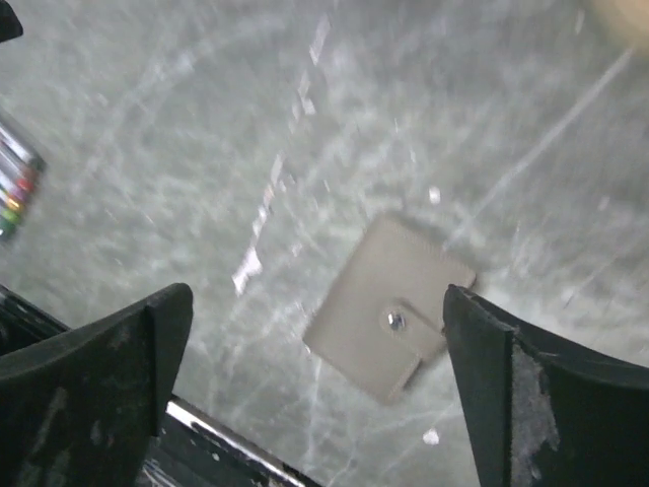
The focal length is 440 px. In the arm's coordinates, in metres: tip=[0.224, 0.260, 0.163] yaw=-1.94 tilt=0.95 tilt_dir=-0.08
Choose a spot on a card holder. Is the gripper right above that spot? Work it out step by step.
Card holder: pixel (374, 329)
Spot straight below the gripper: (411, 274)
Error right in the picture: about -0.025 m
Error up in the picture: about -0.039 m
Picture right, in the arm's axes = (cos(yaw), sin(yaw)) = (cos(-1.94), sin(-1.94)) = (-0.361, -0.933)
Picture up, in the arm's axes = (-sin(yaw), cos(yaw)) = (0.933, -0.361)
Move = error right * picture right + error up * picture up = -0.025 * (-0.361, -0.933) + (-0.039) * (0.933, -0.361) = (-0.027, 0.037) m
Goal = tip + move = (0.224, 0.260) + (-0.027, 0.037) = (0.197, 0.297) m
Length of the move = sqrt((-0.027)^2 + 0.037^2) = 0.046 m
Lined up (within 0.02 m)? 0.046 >= 0.02, so no
